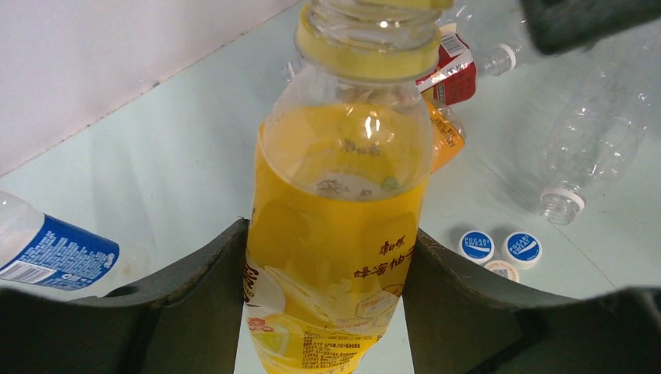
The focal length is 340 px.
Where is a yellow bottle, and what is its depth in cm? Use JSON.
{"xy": [343, 155], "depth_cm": 9.0}
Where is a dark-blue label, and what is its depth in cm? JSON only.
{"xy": [67, 257], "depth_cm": 29.2}
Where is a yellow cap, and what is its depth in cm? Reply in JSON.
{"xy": [354, 62], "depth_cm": 8.1}
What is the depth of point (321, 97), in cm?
8.9
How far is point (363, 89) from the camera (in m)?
0.087
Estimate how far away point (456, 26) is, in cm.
36.1
